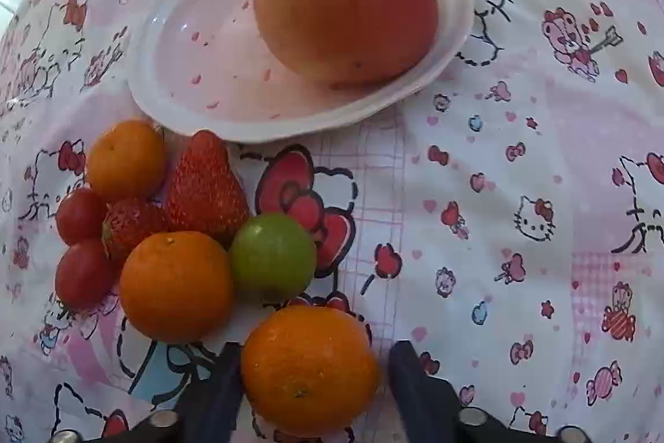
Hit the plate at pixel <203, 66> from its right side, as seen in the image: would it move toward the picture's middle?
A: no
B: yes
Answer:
A
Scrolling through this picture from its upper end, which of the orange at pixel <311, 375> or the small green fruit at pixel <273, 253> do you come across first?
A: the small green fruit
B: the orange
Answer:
A
